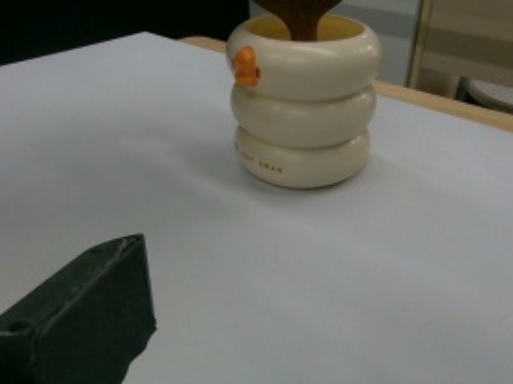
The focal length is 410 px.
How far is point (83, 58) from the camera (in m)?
0.508
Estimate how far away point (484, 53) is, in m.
1.282
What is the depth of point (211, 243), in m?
0.246
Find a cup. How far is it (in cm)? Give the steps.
Location: (301, 103)
Edge pixels: (230, 98), (376, 103)
Apparent size = sqrt((376 - 230)^2 + (103 - 98)^2) = 146 px
Actual size: about 9.7 cm
Depth = focal length * actual size / apparent size = 410 * 9.7 / 146 = 27.2 cm
